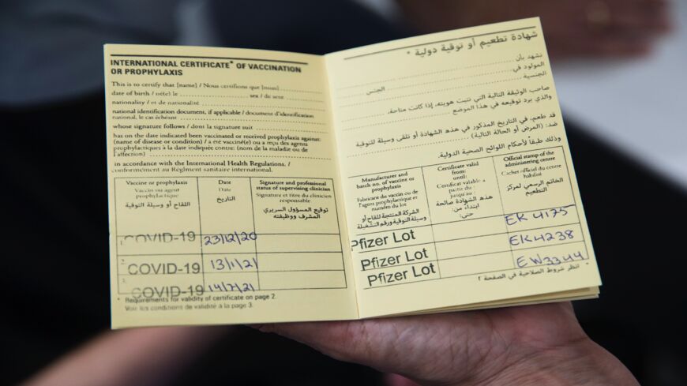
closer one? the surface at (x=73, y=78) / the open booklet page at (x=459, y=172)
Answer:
The open booklet page at (x=459, y=172)
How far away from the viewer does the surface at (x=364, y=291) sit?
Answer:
17.7 inches
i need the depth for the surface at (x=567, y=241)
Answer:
17.6 inches
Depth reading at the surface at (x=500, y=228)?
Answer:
17.8 inches
